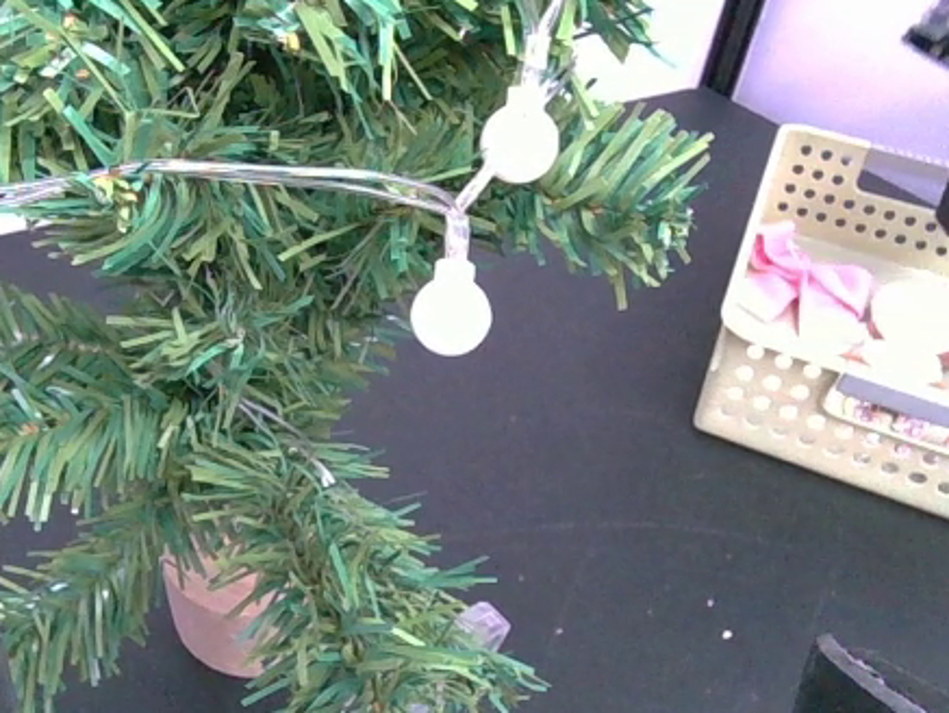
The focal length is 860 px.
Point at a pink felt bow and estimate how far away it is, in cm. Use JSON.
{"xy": [830, 294], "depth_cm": 59.6}
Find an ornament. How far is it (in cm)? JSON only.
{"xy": [522, 131], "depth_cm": 16.5}
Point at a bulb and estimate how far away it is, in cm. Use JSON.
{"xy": [450, 314], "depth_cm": 16.6}
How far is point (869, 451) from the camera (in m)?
0.454
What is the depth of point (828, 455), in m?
0.468
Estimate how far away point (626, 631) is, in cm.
39.6
